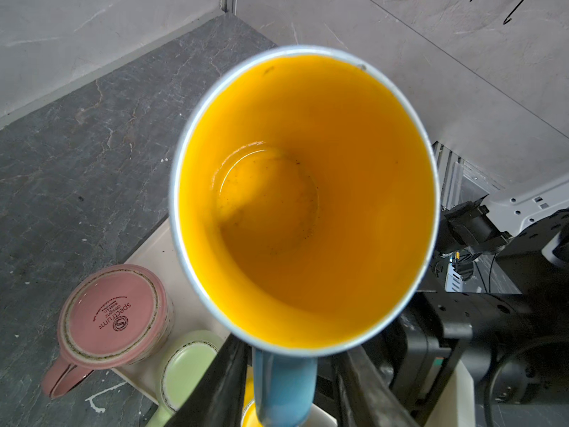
The estimated distance from the surface at (x=134, y=384) to the surface at (x=454, y=58) is 81 cm.
The estimated distance from the surface at (x=489, y=90) to the surface at (x=492, y=74) is 3 cm.
The estimated distance from the surface at (x=482, y=346) to the surface at (x=163, y=78) is 63 cm.
The surface at (x=163, y=78) is at a depth of 51 cm.
Relative to the surface at (x=60, y=161), the surface at (x=492, y=74) is further back by 13 cm.
